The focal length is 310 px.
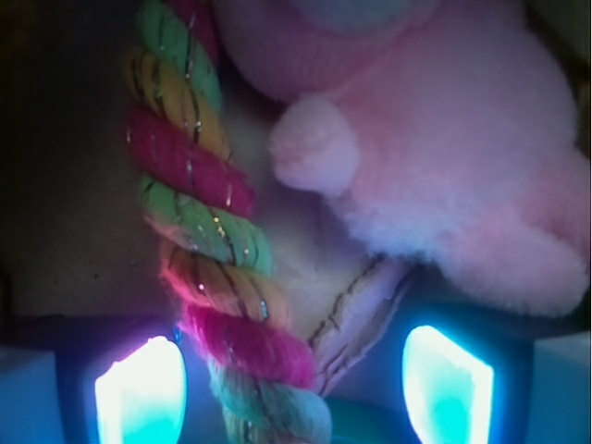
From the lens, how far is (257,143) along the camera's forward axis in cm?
9.2
